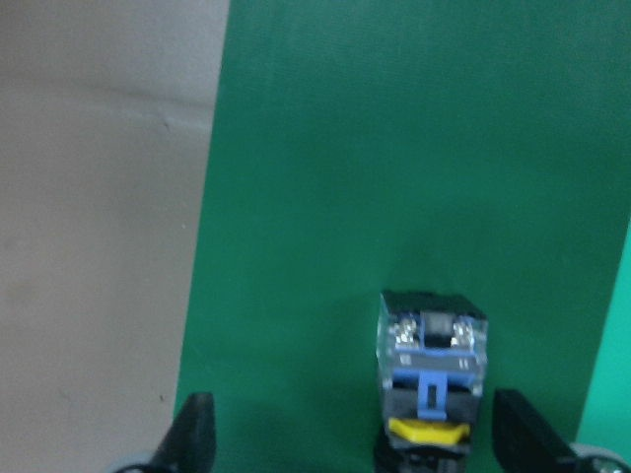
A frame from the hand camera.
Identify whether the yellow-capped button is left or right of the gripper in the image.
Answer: right
